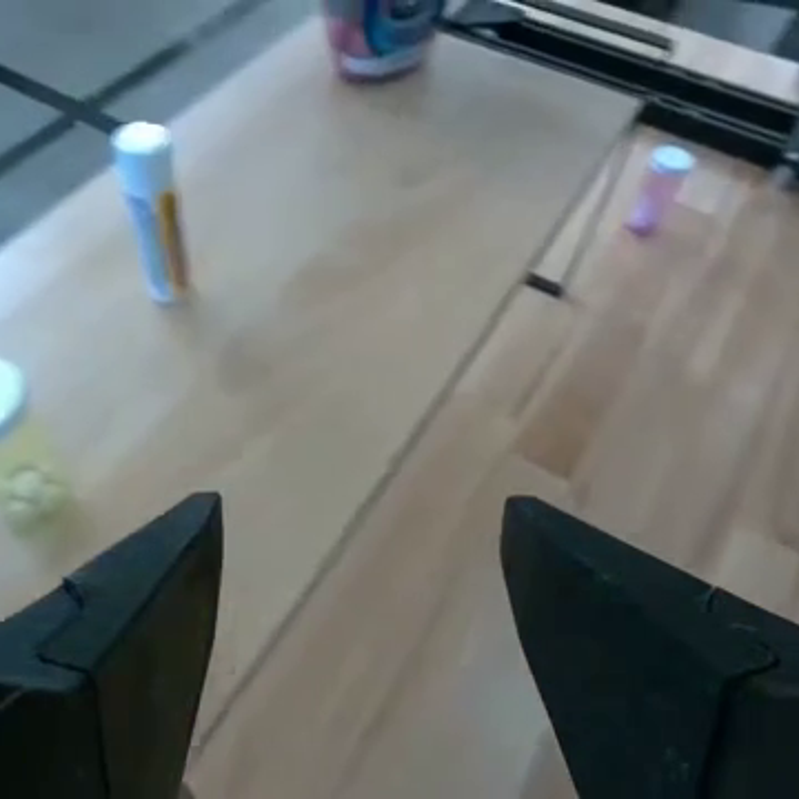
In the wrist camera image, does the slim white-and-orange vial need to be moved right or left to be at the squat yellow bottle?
left
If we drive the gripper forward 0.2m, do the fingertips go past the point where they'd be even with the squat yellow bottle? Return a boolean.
True
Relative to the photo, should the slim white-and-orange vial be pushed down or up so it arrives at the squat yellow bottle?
down
